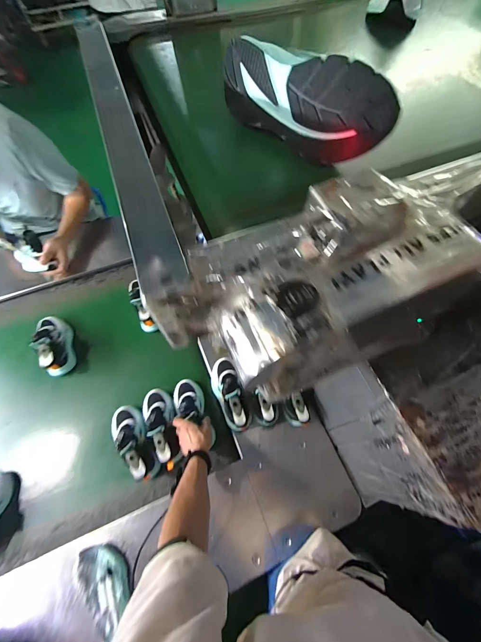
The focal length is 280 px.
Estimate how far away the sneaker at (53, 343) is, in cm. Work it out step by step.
Edge pixels: (53, 316), (53, 377)
Physical size across the line of sight ≈ 18.6 cm
Apparent size = 377 − 316 = 61 px
Distance from the camera = focal length × physical size / apparent size = 280 × 18.6 / 61 = 85.4 cm
